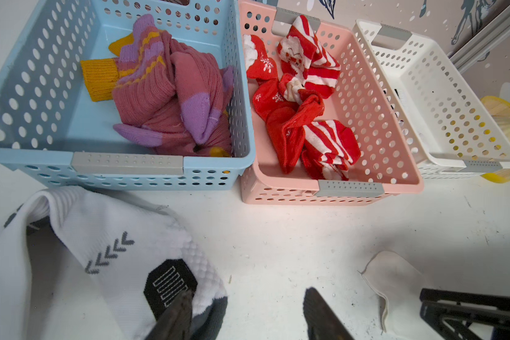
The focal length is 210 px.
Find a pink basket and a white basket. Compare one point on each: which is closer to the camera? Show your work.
Pink basket: pixel (385, 173), depth ~ 28.4 cm
White basket: pixel (461, 148), depth ~ 39.1 cm
Comparison: 28.4 < 39.1
Answer: pink basket
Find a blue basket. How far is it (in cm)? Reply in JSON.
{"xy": [41, 130], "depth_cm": 20.4}
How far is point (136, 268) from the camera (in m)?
0.199
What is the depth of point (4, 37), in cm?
27.8
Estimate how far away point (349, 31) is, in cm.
35.9
